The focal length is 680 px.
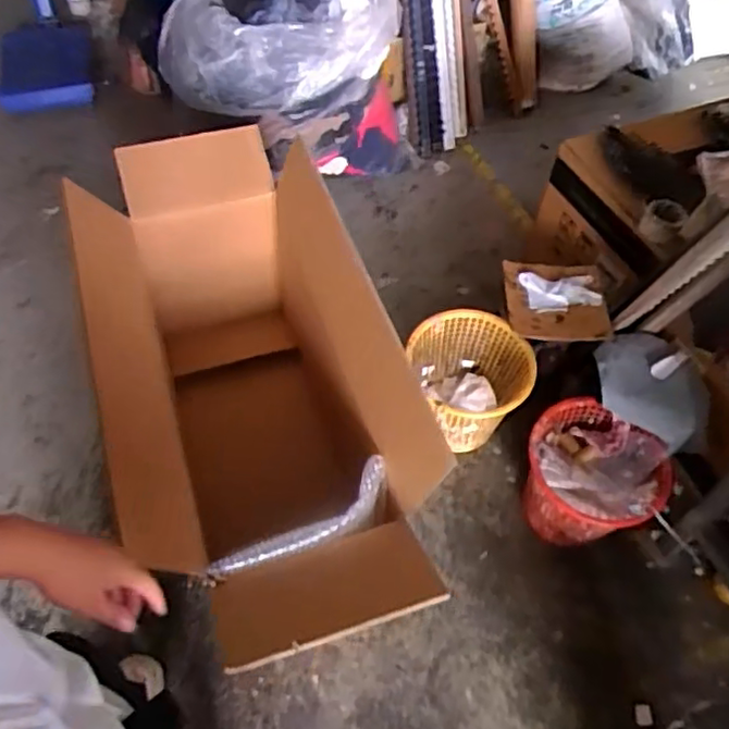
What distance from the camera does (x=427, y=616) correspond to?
4.481 feet

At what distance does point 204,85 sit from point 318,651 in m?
1.37

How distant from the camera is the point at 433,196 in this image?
2.07m

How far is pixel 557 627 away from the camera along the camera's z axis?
136.3 cm

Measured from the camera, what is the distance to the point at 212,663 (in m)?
1.29

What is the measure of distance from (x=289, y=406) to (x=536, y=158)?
4.025 feet

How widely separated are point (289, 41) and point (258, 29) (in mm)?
80

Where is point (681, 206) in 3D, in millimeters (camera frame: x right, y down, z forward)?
(668, -333, 1436)

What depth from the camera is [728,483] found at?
121.0 centimetres

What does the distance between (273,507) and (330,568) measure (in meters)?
0.50

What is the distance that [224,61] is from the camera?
1.68m

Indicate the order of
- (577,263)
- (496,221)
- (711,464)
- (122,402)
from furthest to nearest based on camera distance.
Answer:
1. (496,221)
2. (577,263)
3. (711,464)
4. (122,402)

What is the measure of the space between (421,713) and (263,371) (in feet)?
2.60

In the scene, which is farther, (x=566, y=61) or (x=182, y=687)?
(x=566, y=61)

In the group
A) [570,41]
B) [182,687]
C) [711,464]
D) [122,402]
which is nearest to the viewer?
[122,402]

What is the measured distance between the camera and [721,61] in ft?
7.82

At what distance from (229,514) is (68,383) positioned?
51.0 centimetres

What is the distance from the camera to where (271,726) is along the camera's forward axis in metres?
1.23

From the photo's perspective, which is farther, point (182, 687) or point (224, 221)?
point (224, 221)

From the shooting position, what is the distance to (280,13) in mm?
1681

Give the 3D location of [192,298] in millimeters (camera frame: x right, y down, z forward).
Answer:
(-412, -157, 1632)

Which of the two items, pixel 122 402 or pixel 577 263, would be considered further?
pixel 577 263

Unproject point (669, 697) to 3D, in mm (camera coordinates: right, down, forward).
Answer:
(585, 639, 1307)
